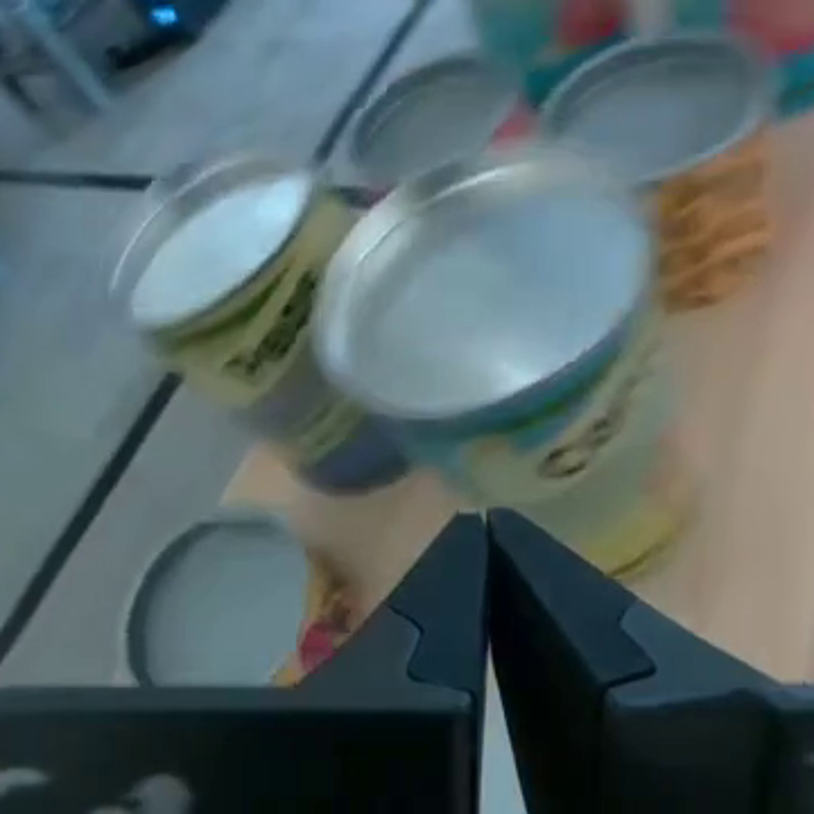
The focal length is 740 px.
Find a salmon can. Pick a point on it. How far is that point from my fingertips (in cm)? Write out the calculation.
Where the fingertips would meet: pixel (479, 542), depth ≈ 11.0 cm
Salmon can: pixel (663, 105), depth ≈ 20.7 cm
Forward = object depth − fingertip depth = 20.7 − 11.0 = 9.7 cm
Right of the fingertips ≈ 6.2 cm
Down from the fingertips ≈ -10.7 cm
Straight-line distance = √(forward² + right² + down²) = √(9.7² + 6.2² + (-10.7)²) = 15.7 cm
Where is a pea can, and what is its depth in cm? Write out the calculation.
Location: (487, 338)
Edges: (340, 386), (658, 348)
Size in the image = √((658 − 340)² + (386 − 348)²) = 320 px
Physical size ≈ 6.5 cm
Distance from the camera = focal length × physical size / size in the image = 740 × 6.5 / 320 = 15.0 cm
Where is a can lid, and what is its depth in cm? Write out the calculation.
Location: (487, 279)
Edges: (316, 337), (646, 227)
Size in the image = √((646 − 316)² + (337 − 227)²) = 348 px
Physical size ≈ 7.1 cm
Distance from the camera = focal length × physical size / size in the image = 740 × 7.1 / 348 = 15.1 cm
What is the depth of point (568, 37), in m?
0.28
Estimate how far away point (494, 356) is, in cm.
13.9
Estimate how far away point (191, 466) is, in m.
1.63
